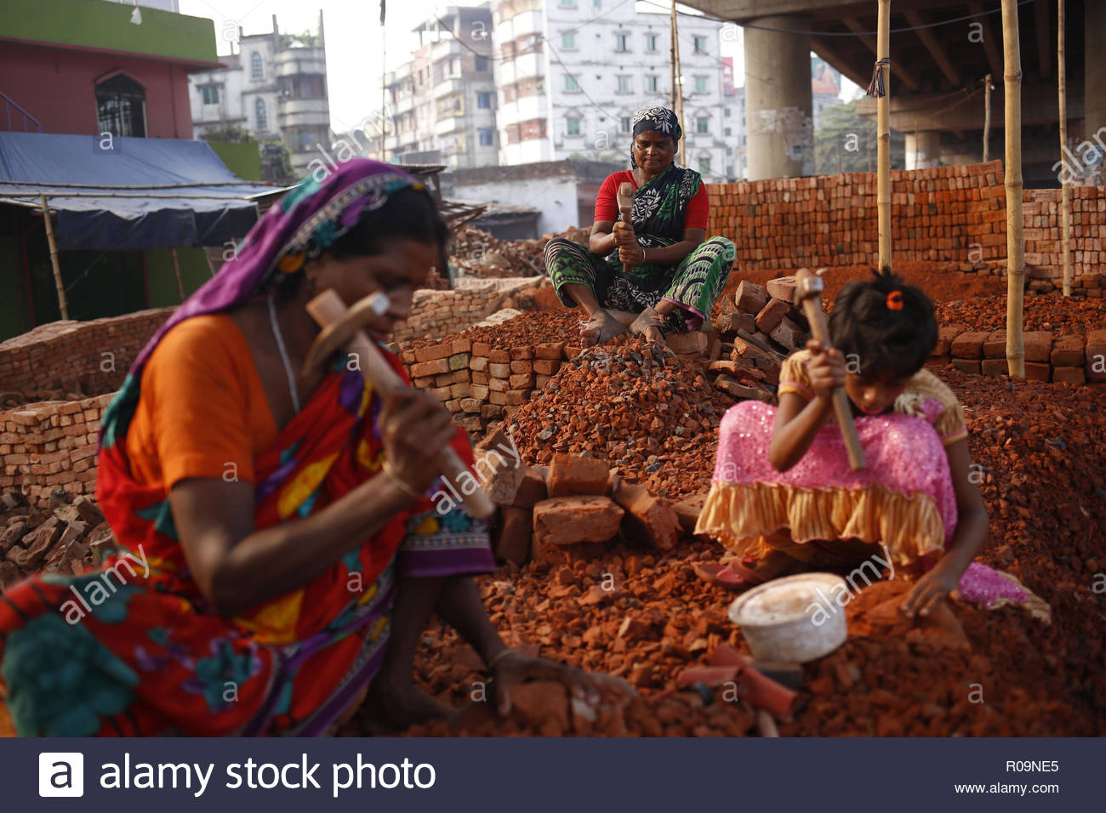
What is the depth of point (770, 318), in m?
5.812
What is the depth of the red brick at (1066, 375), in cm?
590.2
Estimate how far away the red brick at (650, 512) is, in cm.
319.9
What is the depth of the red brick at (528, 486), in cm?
338.7
